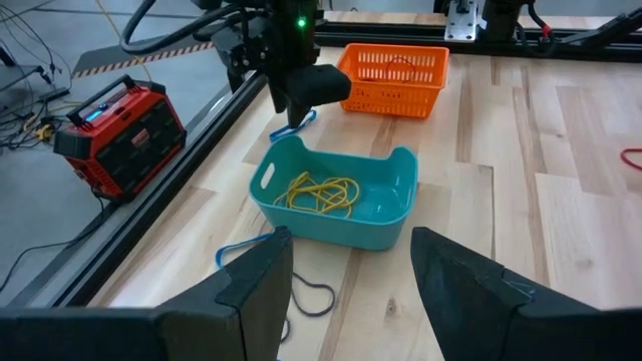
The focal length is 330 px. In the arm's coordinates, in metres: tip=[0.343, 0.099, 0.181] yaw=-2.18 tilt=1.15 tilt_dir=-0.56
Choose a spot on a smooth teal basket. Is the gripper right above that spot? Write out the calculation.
Smooth teal basket: at (366, 231)
Going straight down, the gripper lands: below the image
Offset right in the image ~ 0.013 m
Offset up in the image ~ 0.110 m
Image right, in the arm's axes = (cos(yaw), sin(yaw)) = (cos(-2.18), sin(-2.18)) = (-0.572, -0.820)
Image up, in the arm's axes = (-sin(yaw), cos(yaw)) = (0.820, -0.572)
Move = offset right * image right + offset up * image up = 0.013 * (-0.572, -0.820) + 0.110 * (0.820, -0.572) = (0.083, -0.074) m
New position = tip + move = (0.343, 0.099) + (0.083, -0.074) = (0.426, 0.025) m
Distance to move = sqrt(0.083**2 + (-0.074)**2) = 0.111 m
Lined up (within 0.02 m)? 0.111 >= 0.02, so no
